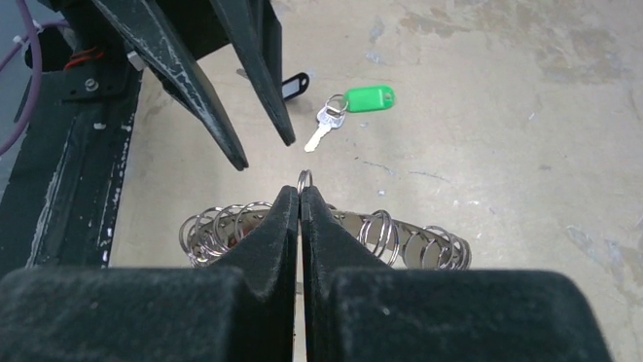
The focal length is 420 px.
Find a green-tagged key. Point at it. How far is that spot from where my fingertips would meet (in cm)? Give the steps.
Where the fingertips would meet: at (300, 194), depth: about 15.0 cm
Green-tagged key: at (370, 99), depth: about 39.4 cm
Ahead = object depth - fingertip depth = 39.4 - 15.0 = 24.4 cm
Right of the fingertips: about 6.3 cm
Down from the fingertips: about -6.3 cm
Total distance = sqrt(ahead^2 + right^2 + down^2) = sqrt(24.4^2 + 6.3^2 + (-6.3)^2) = 26.0 cm
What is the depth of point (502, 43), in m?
0.426
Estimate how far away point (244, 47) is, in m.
0.164
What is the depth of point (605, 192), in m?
0.330
